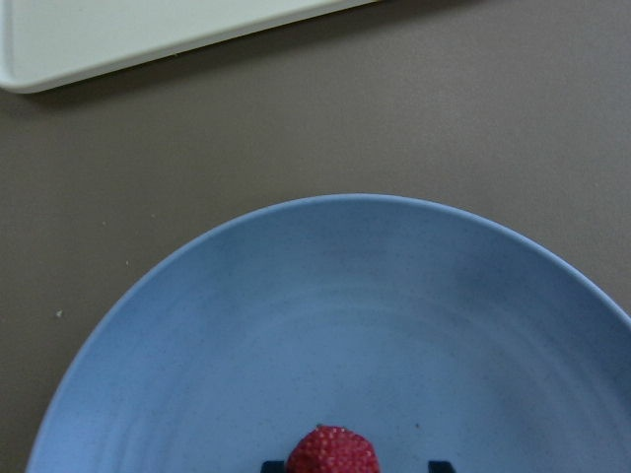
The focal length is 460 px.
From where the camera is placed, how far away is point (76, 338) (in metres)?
0.198

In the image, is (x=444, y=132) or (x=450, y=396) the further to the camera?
(x=444, y=132)

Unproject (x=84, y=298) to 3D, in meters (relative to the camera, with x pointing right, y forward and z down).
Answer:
(-0.104, 0.203, 0.028)

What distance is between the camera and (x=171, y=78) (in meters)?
0.231

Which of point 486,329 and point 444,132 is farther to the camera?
point 444,132

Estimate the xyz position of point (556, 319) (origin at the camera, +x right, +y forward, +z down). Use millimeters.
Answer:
(83, 158, 29)

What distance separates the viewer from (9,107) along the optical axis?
0.780ft

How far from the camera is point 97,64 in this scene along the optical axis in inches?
8.86

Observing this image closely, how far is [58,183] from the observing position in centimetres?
22.1

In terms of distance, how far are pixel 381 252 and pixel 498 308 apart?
0.047 meters

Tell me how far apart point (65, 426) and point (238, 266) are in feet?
0.266

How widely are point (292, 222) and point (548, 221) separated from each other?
0.350ft

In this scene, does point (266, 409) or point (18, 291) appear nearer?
point (266, 409)

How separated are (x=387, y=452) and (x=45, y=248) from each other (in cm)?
17.5

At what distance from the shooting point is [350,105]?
0.215 metres

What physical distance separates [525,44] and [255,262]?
6.35 inches

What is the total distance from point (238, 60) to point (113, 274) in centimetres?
12.0

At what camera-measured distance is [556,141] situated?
198 millimetres

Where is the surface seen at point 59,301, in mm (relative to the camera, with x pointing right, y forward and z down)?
(-115, 204, 30)

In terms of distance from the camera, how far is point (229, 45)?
0.762 ft

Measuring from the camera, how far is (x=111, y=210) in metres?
0.214
